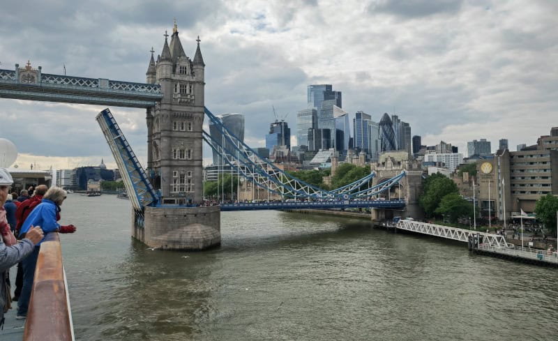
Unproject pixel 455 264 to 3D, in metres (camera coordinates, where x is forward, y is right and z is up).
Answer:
(36.75, 15.55, -8.31)

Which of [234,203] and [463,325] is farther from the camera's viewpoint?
[234,203]

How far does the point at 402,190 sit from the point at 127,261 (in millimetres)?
51831

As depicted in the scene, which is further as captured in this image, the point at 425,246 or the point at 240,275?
the point at 425,246

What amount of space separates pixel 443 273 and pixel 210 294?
62.3 feet

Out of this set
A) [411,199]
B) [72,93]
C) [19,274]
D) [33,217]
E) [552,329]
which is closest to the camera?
[33,217]

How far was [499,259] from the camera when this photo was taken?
38844 mm

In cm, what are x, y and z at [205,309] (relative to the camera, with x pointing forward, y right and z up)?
(2431, -430, -815)

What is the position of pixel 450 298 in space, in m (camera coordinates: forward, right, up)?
(26.89, 11.06, -8.25)

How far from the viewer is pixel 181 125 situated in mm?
47750

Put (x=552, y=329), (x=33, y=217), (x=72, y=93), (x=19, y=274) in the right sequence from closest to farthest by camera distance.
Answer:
1. (x=33, y=217)
2. (x=19, y=274)
3. (x=552, y=329)
4. (x=72, y=93)

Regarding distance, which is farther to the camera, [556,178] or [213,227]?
[556,178]

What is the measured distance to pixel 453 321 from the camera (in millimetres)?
22922

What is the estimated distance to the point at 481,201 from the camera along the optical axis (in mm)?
66250

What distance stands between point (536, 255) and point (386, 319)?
2090 cm

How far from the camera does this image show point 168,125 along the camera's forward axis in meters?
46.9

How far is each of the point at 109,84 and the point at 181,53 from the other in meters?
8.86

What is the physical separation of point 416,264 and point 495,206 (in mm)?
33315

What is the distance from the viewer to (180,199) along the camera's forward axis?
46594mm

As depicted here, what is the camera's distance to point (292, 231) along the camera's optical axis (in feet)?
200

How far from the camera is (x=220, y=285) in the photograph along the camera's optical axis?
29.5 meters

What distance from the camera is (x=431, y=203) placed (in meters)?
65.0

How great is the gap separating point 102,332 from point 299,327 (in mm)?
10034
